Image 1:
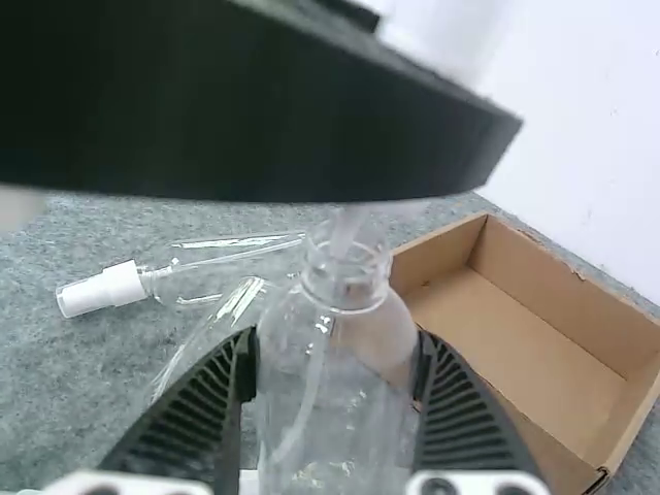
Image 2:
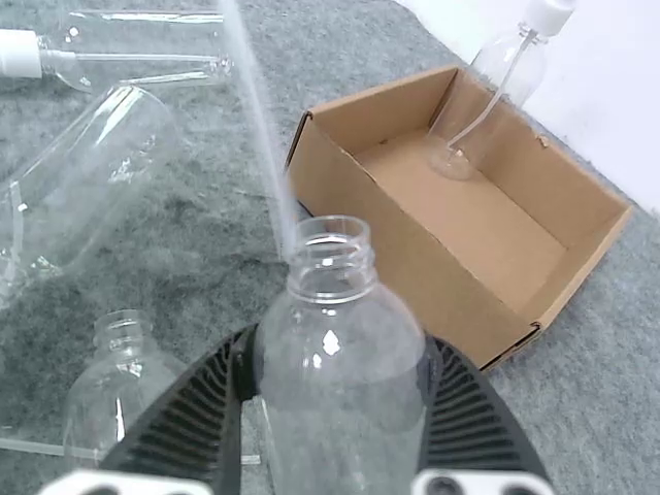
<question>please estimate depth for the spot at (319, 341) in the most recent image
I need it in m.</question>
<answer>0.109 m</answer>
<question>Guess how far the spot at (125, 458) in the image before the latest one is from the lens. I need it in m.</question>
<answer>0.081 m</answer>
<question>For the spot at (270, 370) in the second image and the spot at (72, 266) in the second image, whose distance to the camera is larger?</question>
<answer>The spot at (72, 266) in the second image</answer>
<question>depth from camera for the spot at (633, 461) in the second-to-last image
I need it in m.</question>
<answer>0.276 m</answer>
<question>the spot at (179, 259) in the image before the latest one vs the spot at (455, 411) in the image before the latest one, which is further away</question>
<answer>The spot at (179, 259) in the image before the latest one</answer>
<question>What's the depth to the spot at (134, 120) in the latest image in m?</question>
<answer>0.266 m</answer>
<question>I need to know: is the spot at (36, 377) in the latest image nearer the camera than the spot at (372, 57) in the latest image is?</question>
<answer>Yes</answer>
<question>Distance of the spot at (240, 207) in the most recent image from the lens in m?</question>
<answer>0.254 m</answer>
